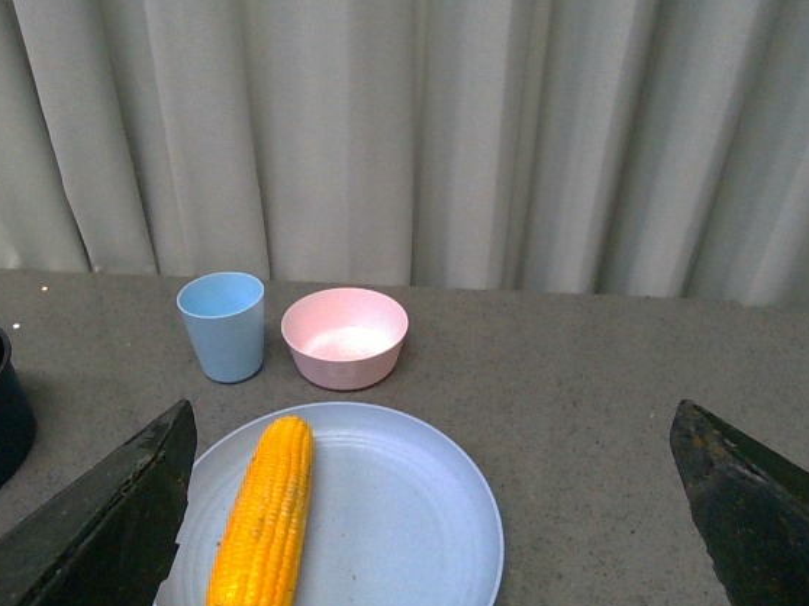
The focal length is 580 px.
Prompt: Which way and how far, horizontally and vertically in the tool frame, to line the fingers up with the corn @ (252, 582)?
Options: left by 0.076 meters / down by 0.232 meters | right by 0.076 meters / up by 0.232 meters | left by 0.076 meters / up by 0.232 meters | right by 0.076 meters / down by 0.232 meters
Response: left by 0.076 meters / down by 0.232 meters

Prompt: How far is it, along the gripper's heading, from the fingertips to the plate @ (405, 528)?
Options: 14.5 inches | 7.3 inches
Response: 7.3 inches

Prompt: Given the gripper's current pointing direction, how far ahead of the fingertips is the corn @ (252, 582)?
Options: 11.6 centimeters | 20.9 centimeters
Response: 11.6 centimeters

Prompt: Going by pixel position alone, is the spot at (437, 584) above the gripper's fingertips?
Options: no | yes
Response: no

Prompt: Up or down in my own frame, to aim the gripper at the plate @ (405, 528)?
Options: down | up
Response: down

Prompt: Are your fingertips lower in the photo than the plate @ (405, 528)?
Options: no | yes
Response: no

